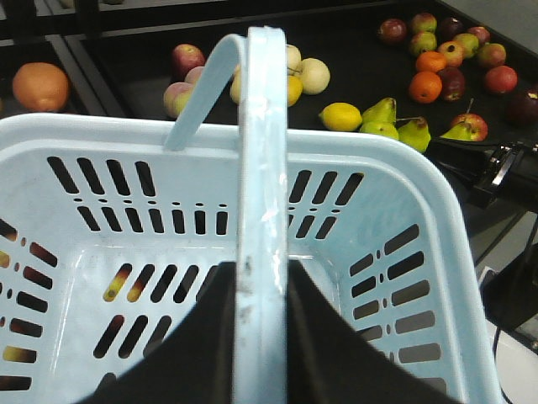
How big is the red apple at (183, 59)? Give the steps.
Actual span ~ 7.2 cm
Edges: (173, 67), (199, 48)
Apparent span = sqrt((199 - 173)**2 + (67 - 48)**2) = 32 px
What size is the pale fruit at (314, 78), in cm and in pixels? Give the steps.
Actual span ~ 8.3 cm
Edges: (305, 59), (321, 91)
Apparent span = sqrt((321 - 305)**2 + (91 - 59)**2) = 36 px
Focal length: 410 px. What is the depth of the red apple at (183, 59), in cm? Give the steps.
Distance from the camera = focal length * actual span / apparent span = 410 * 7.2 / 32 = 92.2 cm
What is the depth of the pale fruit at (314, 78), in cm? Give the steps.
Distance from the camera = focal length * actual span / apparent span = 410 * 8.3 / 36 = 94.5 cm
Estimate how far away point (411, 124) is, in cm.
83.8
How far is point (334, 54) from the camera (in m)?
1.163
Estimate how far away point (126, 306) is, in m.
0.324
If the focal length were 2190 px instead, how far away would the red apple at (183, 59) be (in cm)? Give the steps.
Distance from the camera = focal length * actual span / apparent span = 2190 * 7.2 / 32 = 492.8 cm
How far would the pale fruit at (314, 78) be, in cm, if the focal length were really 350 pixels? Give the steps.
Distance from the camera = focal length * actual span / apparent span = 350 * 8.3 / 36 = 80.7 cm
